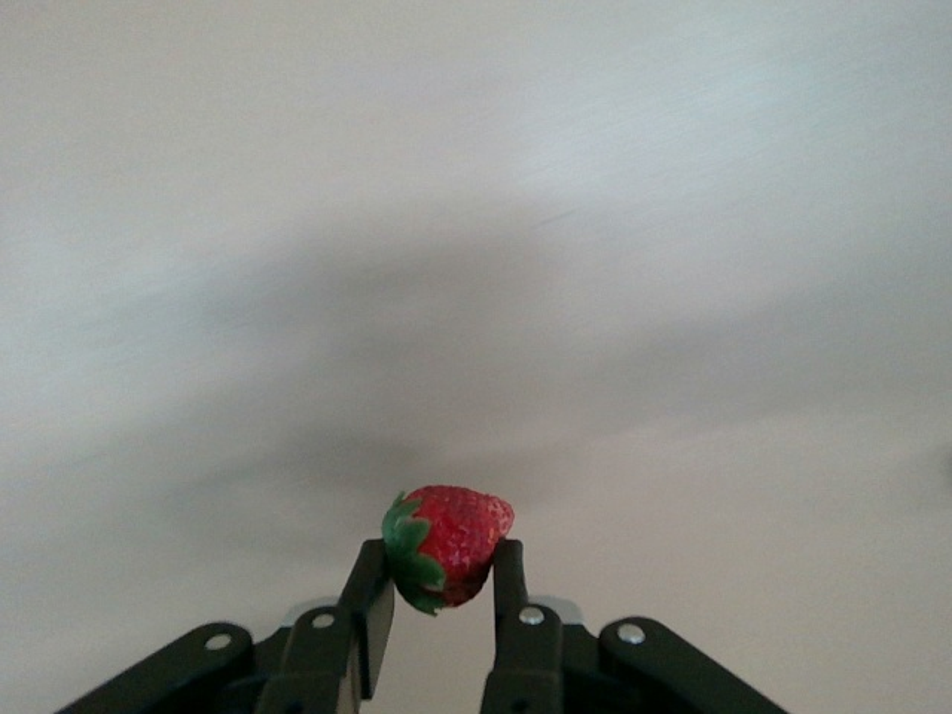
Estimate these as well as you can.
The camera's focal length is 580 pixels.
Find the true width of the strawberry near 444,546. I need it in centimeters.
3.1
